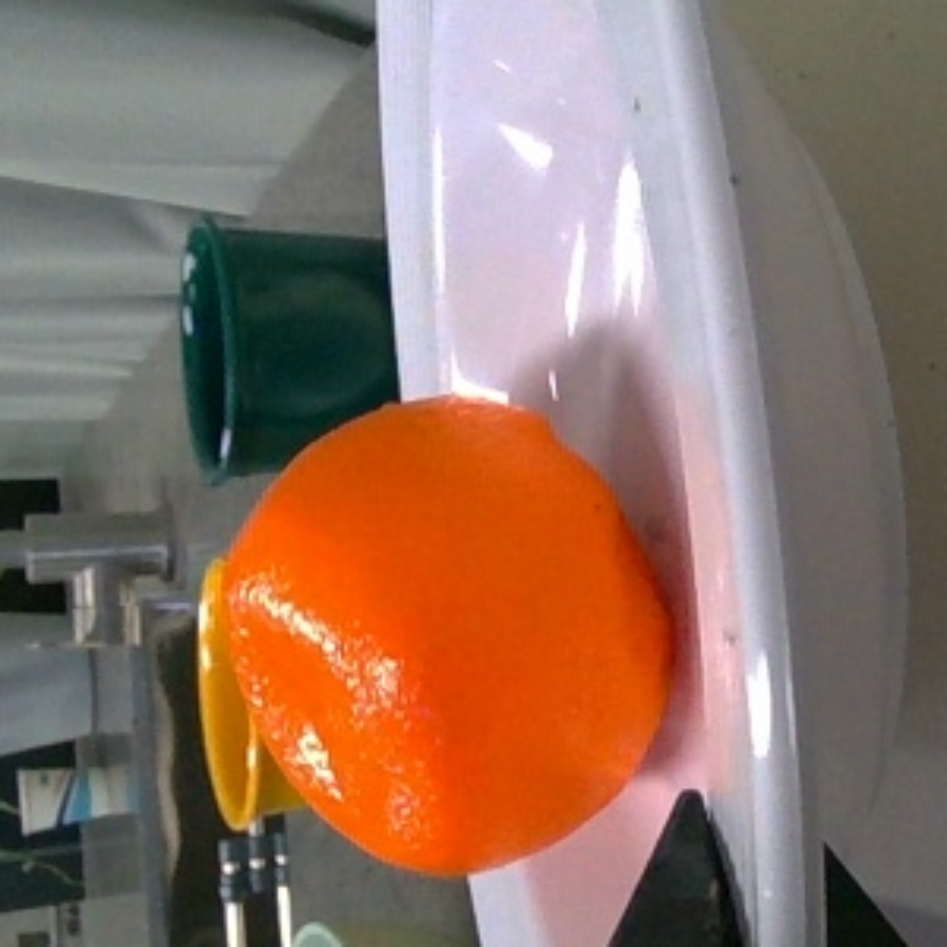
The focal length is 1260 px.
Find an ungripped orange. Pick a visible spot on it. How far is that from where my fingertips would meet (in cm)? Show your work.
Where the fingertips would meet: at (693, 828), depth: about 10.0 cm
Ungripped orange: at (449, 623), depth: about 14.2 cm
Ahead = object depth - fingertip depth = 14.2 - 10.0 = 4.2 cm
Right of the fingertips: about -2.4 cm
Down from the fingertips: about -1.4 cm
Total distance = sqrt(ahead^2 + right^2 + down^2) = sqrt(4.2^2 + (-2.4)^2 + (-1.4)^2) = 5.0 cm
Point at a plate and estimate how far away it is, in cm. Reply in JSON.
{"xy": [617, 244], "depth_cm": 17.0}
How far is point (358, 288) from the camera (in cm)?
33.3
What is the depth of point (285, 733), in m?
0.154
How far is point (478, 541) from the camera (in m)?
0.146
